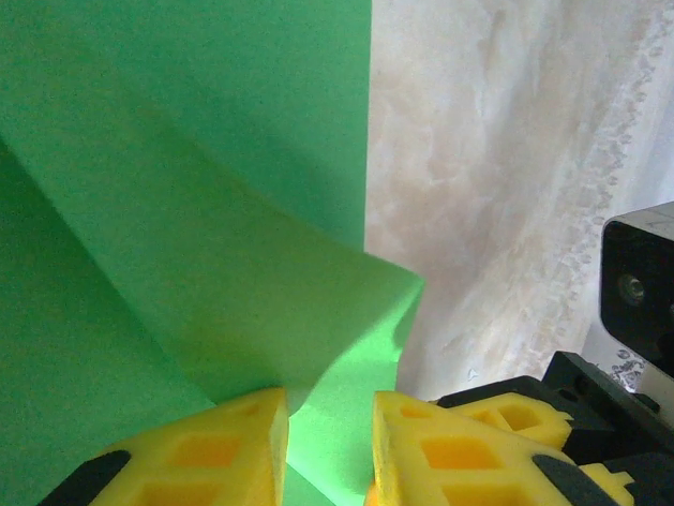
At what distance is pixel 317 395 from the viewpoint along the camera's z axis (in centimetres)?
9.6

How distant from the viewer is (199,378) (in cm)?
7.6

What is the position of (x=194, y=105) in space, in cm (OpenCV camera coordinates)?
(-2.2, -2.3, 6.6)

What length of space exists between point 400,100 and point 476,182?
2.53 inches

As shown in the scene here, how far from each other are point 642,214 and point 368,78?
8.9cm

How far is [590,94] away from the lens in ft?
0.823

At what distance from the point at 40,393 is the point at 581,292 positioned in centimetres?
47.0

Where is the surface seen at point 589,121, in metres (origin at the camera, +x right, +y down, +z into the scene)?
(0.159, -0.082, 0.267)

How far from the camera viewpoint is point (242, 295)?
0.242ft

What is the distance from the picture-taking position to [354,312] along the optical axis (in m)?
0.090

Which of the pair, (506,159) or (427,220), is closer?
(427,220)

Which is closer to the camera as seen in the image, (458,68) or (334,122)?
(334,122)

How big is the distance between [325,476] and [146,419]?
57mm

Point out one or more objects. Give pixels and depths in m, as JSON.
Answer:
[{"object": "paper", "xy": [184, 211], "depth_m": 0.063}]

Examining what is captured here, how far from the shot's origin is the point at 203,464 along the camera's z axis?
0.227 feet

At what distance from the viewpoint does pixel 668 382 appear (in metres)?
0.132

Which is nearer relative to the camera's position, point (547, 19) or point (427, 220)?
point (427, 220)

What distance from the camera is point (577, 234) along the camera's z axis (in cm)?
33.4
